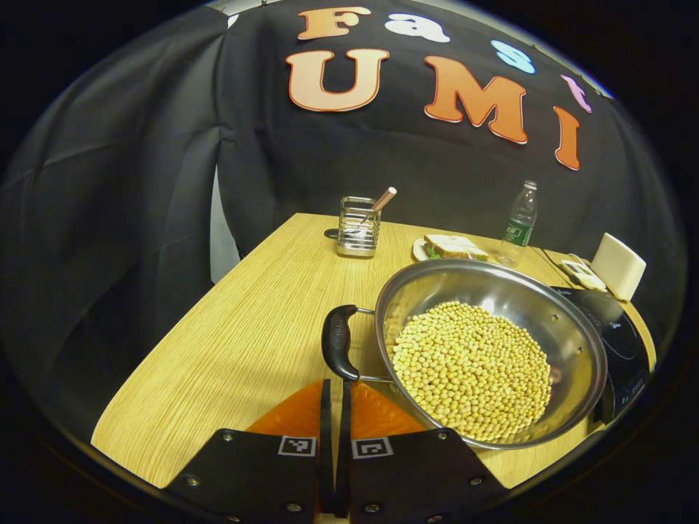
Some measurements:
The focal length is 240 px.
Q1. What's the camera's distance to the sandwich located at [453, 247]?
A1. approximately 40.3 centimeters

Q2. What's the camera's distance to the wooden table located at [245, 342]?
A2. approximately 21.5 centimeters

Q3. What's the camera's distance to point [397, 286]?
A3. approximately 24.6 centimeters

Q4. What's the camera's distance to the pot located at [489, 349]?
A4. approximately 21.7 centimeters

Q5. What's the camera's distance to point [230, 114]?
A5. approximately 53.3 centimeters

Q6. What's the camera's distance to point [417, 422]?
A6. approximately 8.6 centimeters

